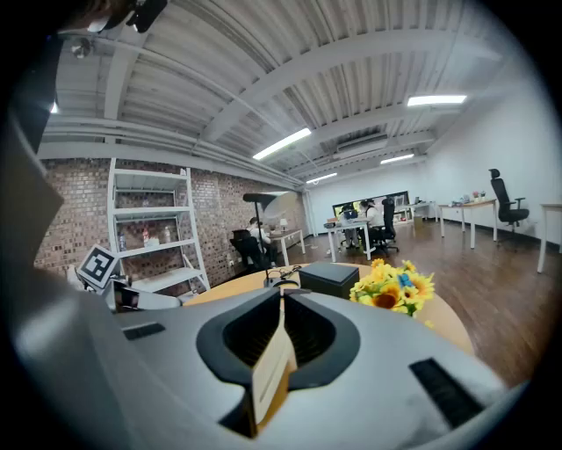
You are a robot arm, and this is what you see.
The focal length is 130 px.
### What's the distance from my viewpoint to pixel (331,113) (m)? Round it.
2.2 metres.

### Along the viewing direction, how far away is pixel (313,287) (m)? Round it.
0.5 metres.

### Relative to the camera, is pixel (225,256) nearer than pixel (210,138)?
No.

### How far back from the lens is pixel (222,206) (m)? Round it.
2.8 metres.

